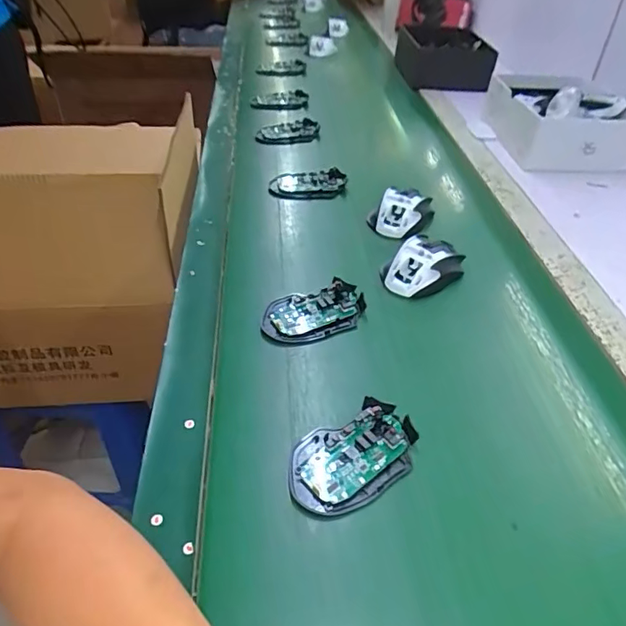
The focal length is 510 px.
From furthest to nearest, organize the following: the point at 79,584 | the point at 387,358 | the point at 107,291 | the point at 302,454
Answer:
the point at 107,291, the point at 387,358, the point at 302,454, the point at 79,584

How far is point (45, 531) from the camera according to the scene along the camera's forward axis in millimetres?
310

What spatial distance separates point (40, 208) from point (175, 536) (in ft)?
1.50

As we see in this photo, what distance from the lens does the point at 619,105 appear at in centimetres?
86.2

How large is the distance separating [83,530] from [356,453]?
0.674ft

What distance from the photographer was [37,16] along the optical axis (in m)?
1.21

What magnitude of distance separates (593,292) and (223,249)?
0.46 meters

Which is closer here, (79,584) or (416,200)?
(79,584)

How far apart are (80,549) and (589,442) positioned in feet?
1.34

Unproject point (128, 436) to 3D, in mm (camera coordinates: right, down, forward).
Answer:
(-313, 210, 860)

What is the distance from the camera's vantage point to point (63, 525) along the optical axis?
318 millimetres

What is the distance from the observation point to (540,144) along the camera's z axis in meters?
0.83

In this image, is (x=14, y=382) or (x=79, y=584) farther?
(x=14, y=382)

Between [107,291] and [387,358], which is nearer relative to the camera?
[387,358]

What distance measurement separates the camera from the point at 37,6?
1.17 metres

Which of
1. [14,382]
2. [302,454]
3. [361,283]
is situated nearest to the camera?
[302,454]

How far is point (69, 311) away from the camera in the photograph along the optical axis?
0.71m

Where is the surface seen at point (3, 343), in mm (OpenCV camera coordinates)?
(-437, 43, 718)

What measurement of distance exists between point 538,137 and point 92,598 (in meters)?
0.86

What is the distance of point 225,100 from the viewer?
1.01 meters

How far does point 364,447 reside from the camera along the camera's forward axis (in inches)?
16.51

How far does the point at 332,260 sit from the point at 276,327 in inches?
6.48

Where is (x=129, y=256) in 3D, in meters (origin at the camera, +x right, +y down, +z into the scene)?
(-0.244, -0.074, 0.673)
